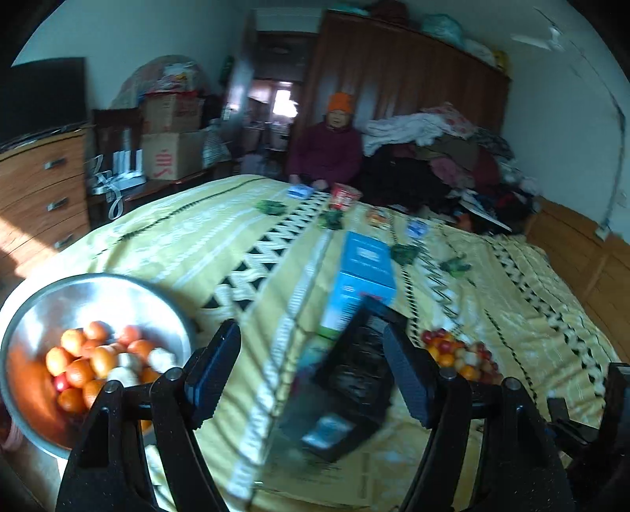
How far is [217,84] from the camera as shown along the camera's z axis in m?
1.877

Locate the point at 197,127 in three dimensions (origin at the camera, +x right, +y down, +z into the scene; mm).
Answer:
(-887, -1035, 1475)

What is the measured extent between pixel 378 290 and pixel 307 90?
2058mm

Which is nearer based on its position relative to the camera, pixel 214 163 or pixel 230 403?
pixel 230 403

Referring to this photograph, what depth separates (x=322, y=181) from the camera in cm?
151.5

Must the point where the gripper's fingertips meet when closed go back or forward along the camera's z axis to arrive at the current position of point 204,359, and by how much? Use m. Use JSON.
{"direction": "back", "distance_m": 0.051}

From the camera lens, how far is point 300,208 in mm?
960

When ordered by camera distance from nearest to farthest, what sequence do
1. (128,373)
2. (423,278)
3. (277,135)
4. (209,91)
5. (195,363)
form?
(195,363), (128,373), (423,278), (209,91), (277,135)

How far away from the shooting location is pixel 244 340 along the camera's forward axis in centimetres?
33.6

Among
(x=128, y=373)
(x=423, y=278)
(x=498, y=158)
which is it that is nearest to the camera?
(x=128, y=373)

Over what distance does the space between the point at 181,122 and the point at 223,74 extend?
1.199 meters

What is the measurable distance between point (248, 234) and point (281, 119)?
14.789 feet

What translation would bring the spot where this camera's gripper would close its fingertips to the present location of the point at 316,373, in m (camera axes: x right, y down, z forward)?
(0.002, 0.051, 0.045)

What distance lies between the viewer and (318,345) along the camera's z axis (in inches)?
13.36

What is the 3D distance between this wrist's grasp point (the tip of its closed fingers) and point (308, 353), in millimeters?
214

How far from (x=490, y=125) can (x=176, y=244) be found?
8.199 ft

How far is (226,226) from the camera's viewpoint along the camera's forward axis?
2.140ft

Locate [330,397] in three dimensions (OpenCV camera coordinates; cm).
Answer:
(1.2, 9.9, 16.0)

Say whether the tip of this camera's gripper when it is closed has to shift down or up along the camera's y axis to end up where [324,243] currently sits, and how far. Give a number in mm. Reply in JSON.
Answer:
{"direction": "up", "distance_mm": 94}

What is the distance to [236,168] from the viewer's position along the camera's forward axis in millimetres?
2982

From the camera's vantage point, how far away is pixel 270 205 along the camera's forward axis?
834 millimetres

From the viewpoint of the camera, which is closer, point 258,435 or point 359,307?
point 258,435

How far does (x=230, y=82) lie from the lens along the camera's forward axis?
1.674 metres

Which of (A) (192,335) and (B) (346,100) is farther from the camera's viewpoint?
(B) (346,100)

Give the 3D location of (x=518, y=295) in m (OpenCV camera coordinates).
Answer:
(0.823, 0.128, 0.716)

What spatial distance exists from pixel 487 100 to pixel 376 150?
1395mm

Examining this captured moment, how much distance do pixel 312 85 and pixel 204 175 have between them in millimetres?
1194
